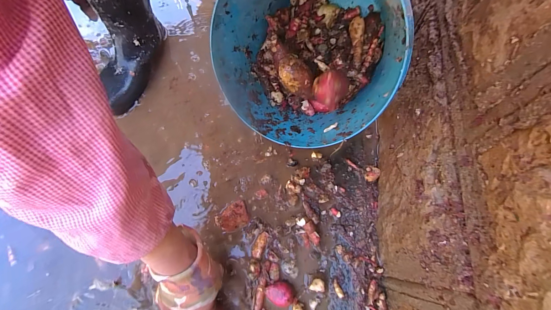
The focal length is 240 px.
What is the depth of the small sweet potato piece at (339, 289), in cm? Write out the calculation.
Edges: (333, 280), (343, 298)
Real span ≈ 3.2 cm
Span in pixels = sqrt((343 - 333)^2 + (298 - 280)^2) = 21 px
Distance = focal length * real span / span in pixels = 240 * 3.2 / 21 = 36.6 cm
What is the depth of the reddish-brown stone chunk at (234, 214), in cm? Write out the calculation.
Edges: (216, 222), (247, 209)
Real span ≈ 5.8 cm
Span in pixels = sqrt((247 - 216)^2 + (222 - 209)^2) = 34 px
Distance = focal length * real span / span in pixels = 240 * 5.8 / 34 = 40.9 cm
